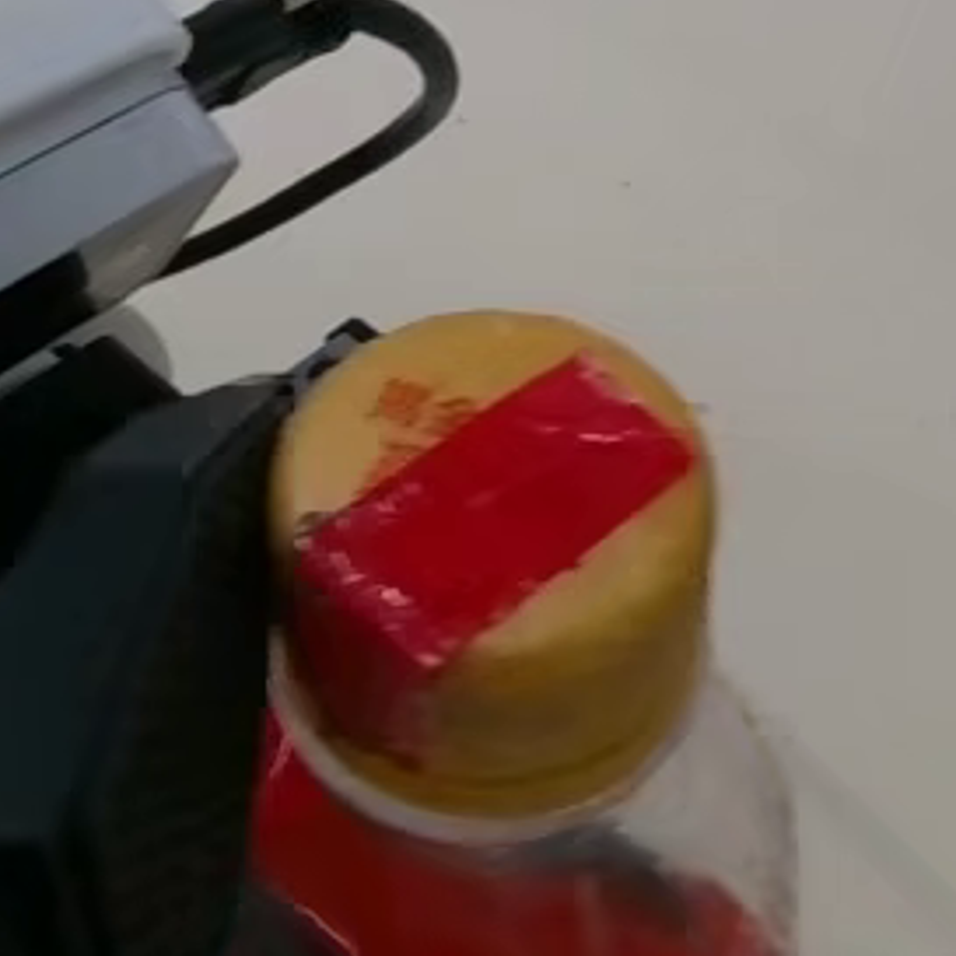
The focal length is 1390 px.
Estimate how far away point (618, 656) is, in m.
0.081
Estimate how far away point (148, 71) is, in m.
0.132
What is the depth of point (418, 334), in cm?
9.6
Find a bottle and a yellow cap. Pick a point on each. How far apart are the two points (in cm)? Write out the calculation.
Bottle: pixel (513, 919), depth ≈ 10.7 cm
Yellow cap: pixel (555, 688), depth ≈ 8.0 cm
Difference in the image plane ≈ 2.6 cm
Depth difference = 10.7 - 8.0 = 2.7 cm
Distance = sqrt(difference in the image plane^2 + depth difference^2) = sqrt(2.6^2 + 2.7^2) = 3.7 cm
